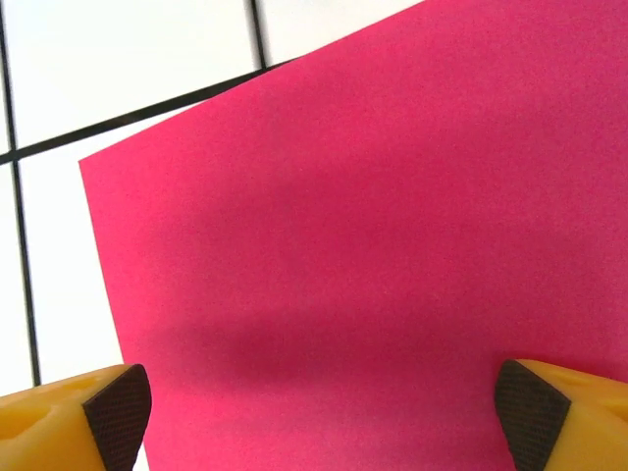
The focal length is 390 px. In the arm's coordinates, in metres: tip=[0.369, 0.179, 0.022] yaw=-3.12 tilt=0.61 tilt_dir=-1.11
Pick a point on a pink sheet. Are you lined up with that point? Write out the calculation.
Pink sheet: at (389, 218)
Going straight down, the gripper lands at: (334, 370)
Error right in the image ≈ 0.016 m
Error up in the image ≈ 0.041 m
Image right, in the arm's axes = (cos(yaw), sin(yaw)) = (cos(-3.12), sin(-3.12)) = (-1.000, -0.022)
Image up, in the arm's axes = (-sin(yaw), cos(yaw)) = (0.022, -1.000)
Move = error right · image right + error up · image up = 0.016 · (-1.000, -0.022) + 0.041 · (0.022, -1.000) = (-0.015, -0.041) m
New position = tip + move = (0.369, 0.179) + (-0.015, -0.041) = (0.354, 0.138) m
Distance to move = √((-0.015)² + (-0.041)²) = 0.044 m
Lined up (within 0.02 m)? 0.044 ≥ 0.02, so no
